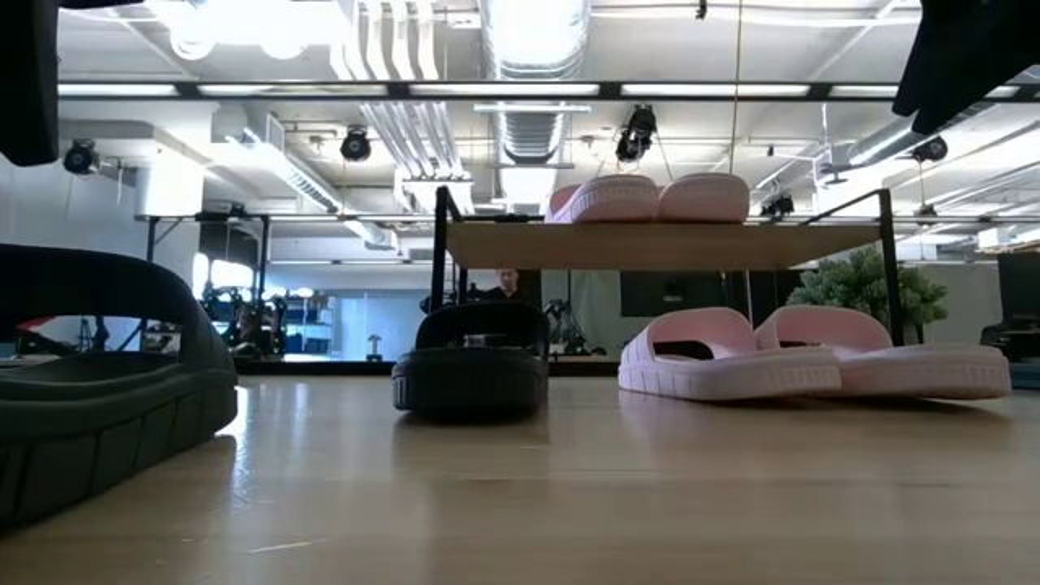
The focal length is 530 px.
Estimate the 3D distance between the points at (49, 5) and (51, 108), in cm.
3.5
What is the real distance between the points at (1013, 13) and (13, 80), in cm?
45.0
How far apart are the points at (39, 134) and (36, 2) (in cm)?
4.2
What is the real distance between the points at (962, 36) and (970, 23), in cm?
0.7
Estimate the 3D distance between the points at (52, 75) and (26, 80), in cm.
0.9
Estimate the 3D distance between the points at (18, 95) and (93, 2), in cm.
9.2
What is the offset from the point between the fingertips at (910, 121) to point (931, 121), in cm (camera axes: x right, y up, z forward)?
1.9, 0.2, 0.7
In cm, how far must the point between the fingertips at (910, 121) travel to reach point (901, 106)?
2.4
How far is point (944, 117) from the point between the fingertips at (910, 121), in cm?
2.6
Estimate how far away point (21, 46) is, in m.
0.163
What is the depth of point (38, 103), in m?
0.164
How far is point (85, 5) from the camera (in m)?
0.226
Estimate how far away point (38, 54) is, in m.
0.165
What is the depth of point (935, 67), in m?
0.317
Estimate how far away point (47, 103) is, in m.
0.167
